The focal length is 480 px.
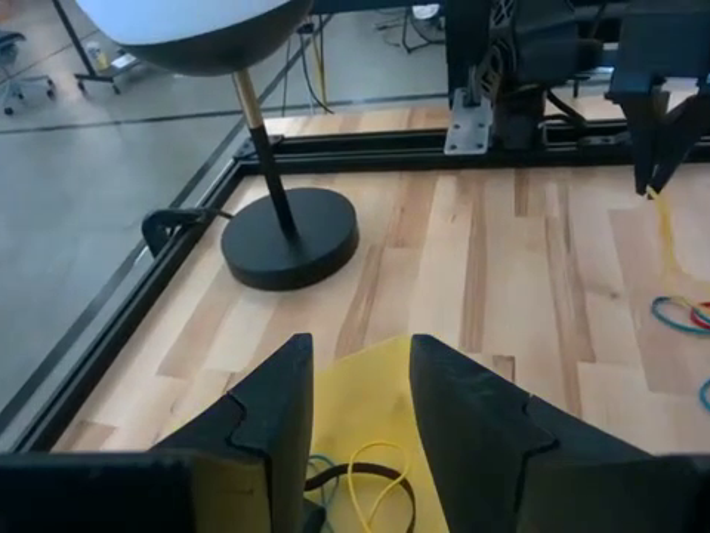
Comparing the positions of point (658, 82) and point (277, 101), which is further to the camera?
point (277, 101)

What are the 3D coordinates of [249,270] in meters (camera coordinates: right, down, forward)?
(-0.108, 0.004, 0.480)

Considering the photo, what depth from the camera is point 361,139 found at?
0.666 m

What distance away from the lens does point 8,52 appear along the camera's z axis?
449.4 cm

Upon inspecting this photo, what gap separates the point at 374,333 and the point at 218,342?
148 mm

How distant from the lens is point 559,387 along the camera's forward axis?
0.359 metres

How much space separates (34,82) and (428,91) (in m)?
3.672

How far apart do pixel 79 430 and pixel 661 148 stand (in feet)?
1.622

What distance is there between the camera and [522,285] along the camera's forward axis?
1.448 feet

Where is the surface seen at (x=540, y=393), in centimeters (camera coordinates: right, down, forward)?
(13.4, 9.2, 35.7)

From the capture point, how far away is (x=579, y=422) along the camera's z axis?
0.226 ft

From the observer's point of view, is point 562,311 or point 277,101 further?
point 277,101

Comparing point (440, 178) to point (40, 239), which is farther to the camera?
point (40, 239)

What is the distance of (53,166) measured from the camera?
2.971 m

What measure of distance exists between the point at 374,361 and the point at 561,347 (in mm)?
155

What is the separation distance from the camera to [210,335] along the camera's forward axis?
451mm

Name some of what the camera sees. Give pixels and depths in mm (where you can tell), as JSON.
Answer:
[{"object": "bin", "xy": [389, 430], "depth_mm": 350}, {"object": "yellow band", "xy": [377, 481]}]

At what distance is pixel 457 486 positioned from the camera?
8.0 centimetres
